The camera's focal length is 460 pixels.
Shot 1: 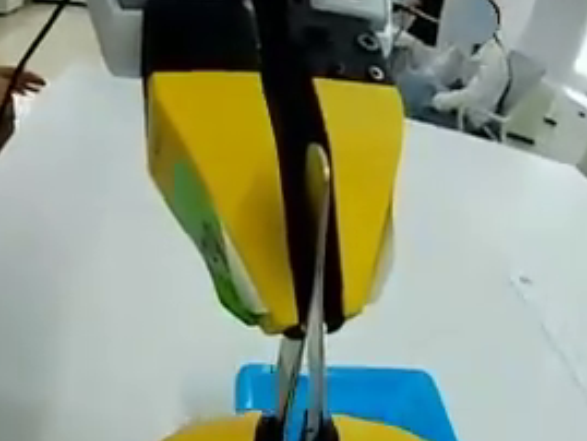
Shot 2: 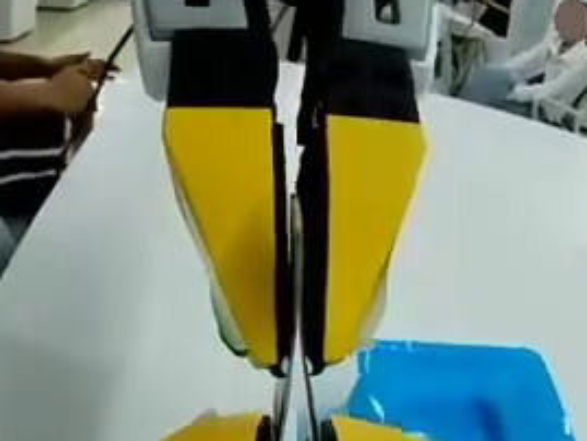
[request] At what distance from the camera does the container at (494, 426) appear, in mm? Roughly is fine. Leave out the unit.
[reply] 261
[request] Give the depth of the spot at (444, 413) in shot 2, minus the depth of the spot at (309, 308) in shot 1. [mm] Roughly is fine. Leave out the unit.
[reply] 186
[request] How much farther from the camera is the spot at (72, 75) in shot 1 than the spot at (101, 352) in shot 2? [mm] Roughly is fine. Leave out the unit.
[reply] 394
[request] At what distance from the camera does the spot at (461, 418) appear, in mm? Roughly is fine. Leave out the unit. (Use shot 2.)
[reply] 266
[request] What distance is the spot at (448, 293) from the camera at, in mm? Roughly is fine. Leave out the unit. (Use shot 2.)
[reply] 371
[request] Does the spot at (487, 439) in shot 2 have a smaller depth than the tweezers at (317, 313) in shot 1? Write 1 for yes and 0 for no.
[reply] 0
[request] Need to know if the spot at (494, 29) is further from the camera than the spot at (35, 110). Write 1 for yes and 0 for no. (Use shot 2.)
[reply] 1
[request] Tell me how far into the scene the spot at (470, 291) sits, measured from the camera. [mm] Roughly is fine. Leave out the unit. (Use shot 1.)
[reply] 455
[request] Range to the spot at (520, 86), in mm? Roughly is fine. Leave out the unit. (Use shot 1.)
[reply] 2174
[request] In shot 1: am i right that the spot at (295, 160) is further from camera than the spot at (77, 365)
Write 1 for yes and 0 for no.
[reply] 0
